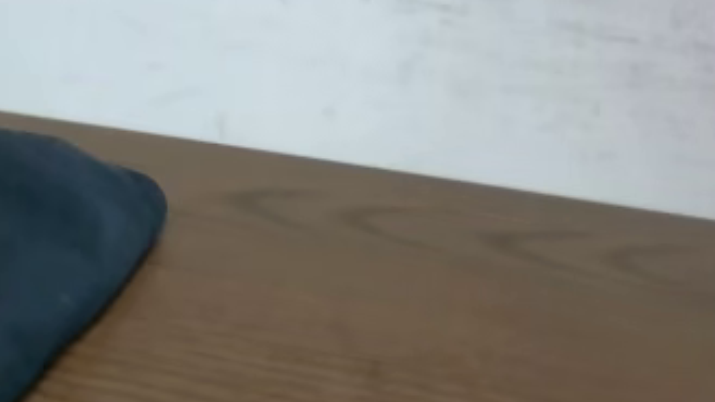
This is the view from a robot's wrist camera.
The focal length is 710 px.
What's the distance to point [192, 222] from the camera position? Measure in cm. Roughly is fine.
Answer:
48 cm
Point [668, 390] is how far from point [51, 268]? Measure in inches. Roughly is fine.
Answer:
14 in
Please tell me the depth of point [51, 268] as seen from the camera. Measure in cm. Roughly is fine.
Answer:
34 cm
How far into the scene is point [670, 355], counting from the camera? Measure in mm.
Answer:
457 mm
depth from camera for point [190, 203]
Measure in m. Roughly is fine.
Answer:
0.50 m
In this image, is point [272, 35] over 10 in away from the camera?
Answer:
Yes
